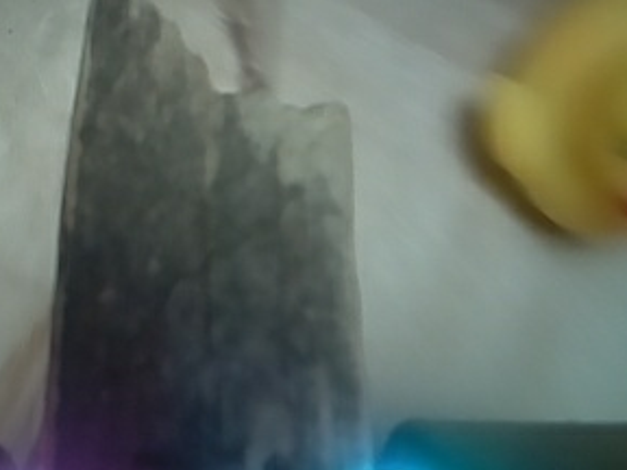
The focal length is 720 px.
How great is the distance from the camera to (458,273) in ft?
0.373

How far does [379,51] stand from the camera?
4.53 inches

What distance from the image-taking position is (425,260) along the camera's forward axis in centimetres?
11.3

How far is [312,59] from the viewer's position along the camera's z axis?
11.3cm
